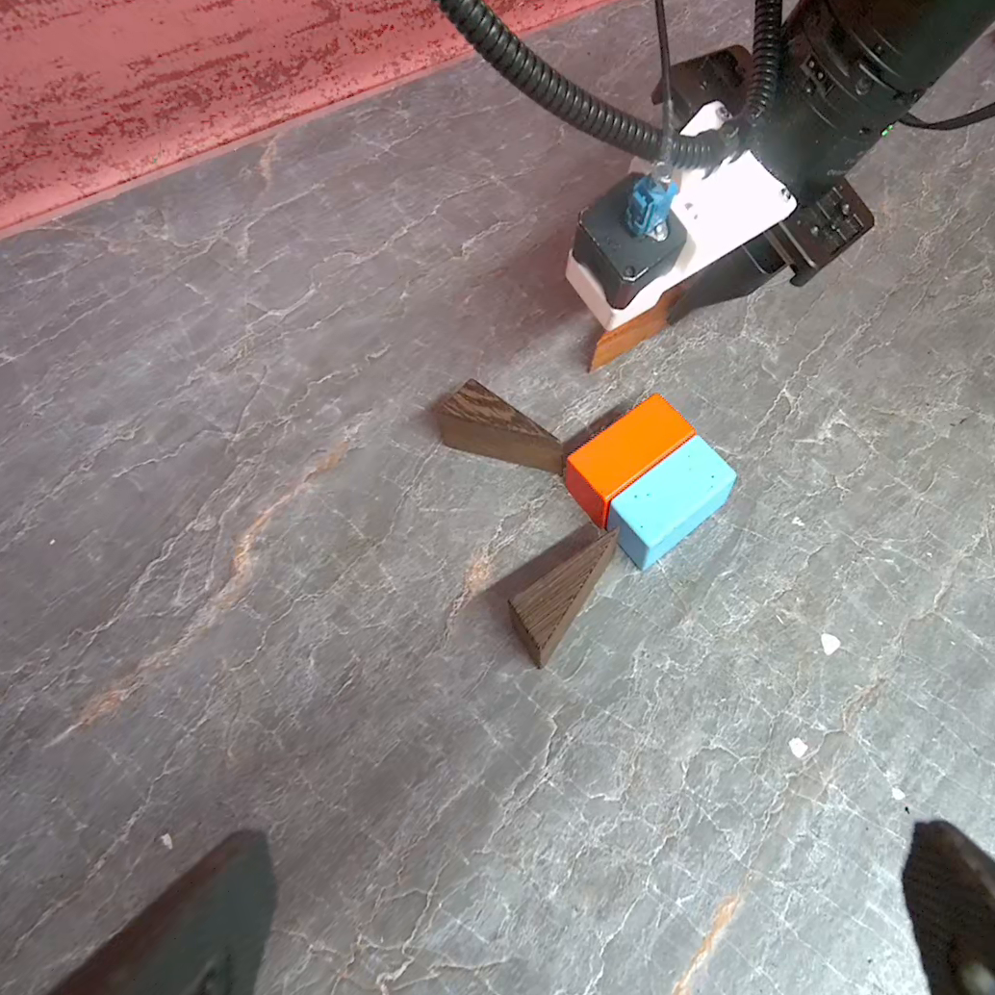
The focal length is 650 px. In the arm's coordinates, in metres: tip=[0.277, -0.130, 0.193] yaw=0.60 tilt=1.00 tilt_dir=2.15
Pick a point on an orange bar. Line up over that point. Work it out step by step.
Orange bar: pixel (638, 441)
Where the gripper would land: (576, 883)
Gap right in the image ≈ 0.029 m
Gap up in the image ≈ 0.174 m
Image right, in the arm's axes = (cos(yaw), sin(yaw)) = (cos(0.60), sin(0.60)) = (0.825, 0.565)
Image up, in the arm's axes = (-sin(yaw), cos(yaw)) = (-0.565, 0.825)
Move = gap right × image right + gap up × image up = 0.029 × (0.825, 0.565) + 0.174 × (-0.565, 0.825) = (-0.074, 0.160) m
Target = tip + move = (0.277, -0.130) + (-0.074, 0.160) = (0.203, 0.030) m
Distance to move = √((-0.074)² + 0.160²) = 0.176 m
Lined up before moving (within 0.02 m)? 0.176 ≥ 0.02, so no
